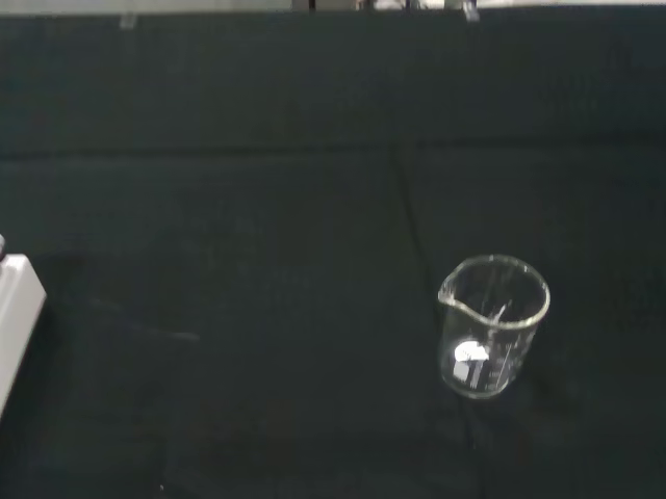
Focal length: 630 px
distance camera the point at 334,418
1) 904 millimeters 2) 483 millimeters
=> 2) 483 millimeters
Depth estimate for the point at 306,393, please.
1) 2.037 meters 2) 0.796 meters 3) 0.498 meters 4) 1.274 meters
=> 3) 0.498 meters
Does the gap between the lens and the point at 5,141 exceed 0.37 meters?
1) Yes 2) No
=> 1) Yes
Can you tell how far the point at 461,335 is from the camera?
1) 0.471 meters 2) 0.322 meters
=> 1) 0.471 meters
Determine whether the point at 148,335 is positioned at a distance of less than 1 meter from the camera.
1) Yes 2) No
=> 1) Yes
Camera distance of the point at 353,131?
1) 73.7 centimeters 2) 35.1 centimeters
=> 1) 73.7 centimeters
